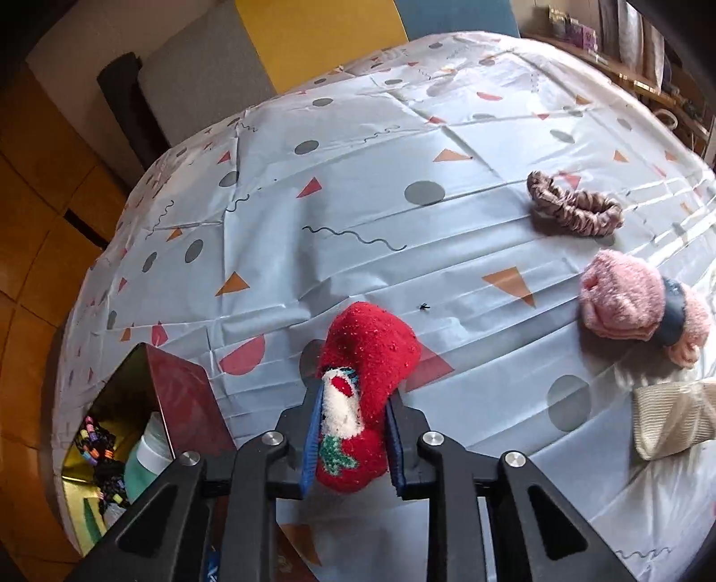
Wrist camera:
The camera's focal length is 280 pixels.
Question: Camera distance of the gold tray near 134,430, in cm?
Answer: 17.1 centimetres

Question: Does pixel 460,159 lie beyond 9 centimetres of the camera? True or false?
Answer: true

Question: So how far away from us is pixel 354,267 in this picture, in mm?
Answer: 174 millimetres

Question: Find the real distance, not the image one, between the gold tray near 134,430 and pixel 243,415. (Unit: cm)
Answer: 13.3 centimetres

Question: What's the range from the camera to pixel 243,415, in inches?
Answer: 6.0 inches

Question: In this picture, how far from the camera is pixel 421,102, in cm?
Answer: 27.8 centimetres

